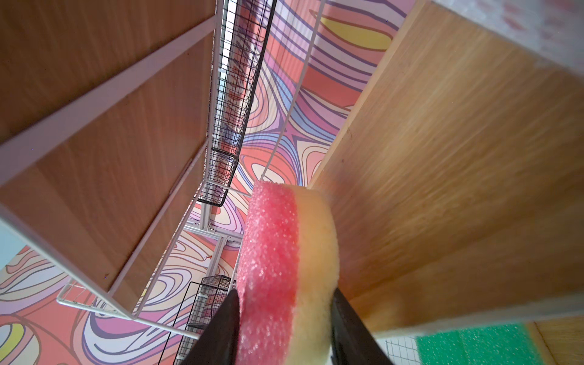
Question: Measure the gap from the fingertips to the overhanging pink sponge at pixel (276, 320).
Options: 56 mm | 22 mm | 35 mm | 88 mm
Answer: 22 mm

